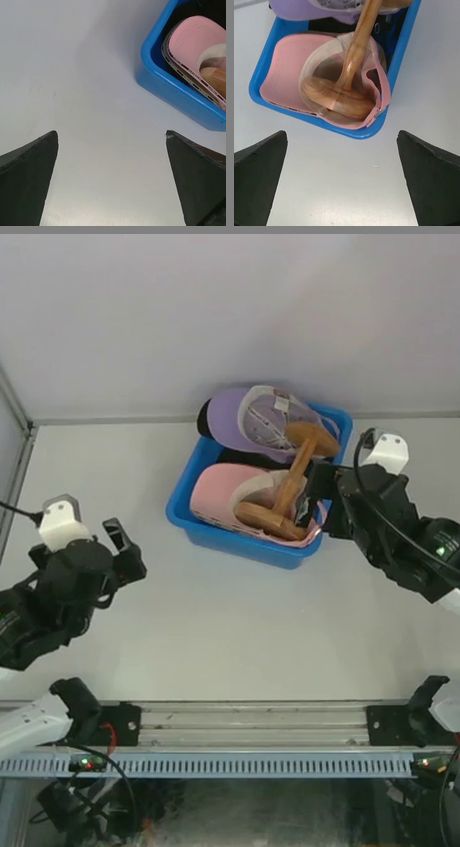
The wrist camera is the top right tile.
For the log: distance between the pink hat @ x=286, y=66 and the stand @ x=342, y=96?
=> 17.4 centimetres
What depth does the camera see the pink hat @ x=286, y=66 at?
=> 40.3 centimetres
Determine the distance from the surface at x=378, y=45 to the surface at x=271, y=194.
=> 30.9 centimetres
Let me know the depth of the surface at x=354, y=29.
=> 36.1 centimetres
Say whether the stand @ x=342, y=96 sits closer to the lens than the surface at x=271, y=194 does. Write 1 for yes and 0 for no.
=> 0
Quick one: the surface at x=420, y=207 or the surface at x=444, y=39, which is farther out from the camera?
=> The surface at x=444, y=39
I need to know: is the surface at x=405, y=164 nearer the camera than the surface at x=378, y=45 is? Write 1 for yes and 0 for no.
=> 1
